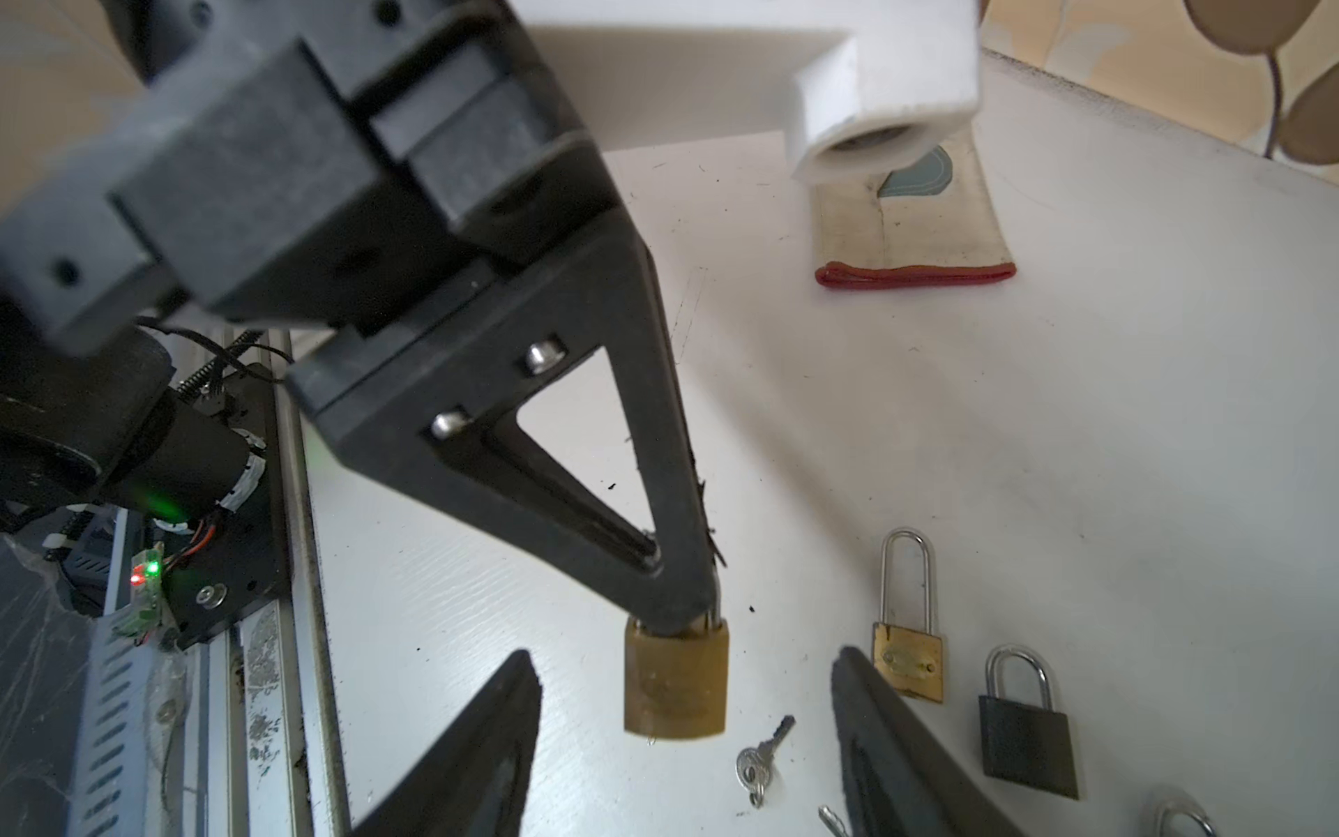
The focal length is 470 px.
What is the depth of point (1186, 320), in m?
0.292
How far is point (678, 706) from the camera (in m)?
0.108
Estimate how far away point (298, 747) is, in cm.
24.5
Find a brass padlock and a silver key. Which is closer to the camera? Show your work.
Brass padlock: at (676, 669), depth ≈ 10.7 cm
Silver key: at (755, 757), depth ≈ 21.3 cm
Depths: 10.7 < 21.3
Answer: brass padlock
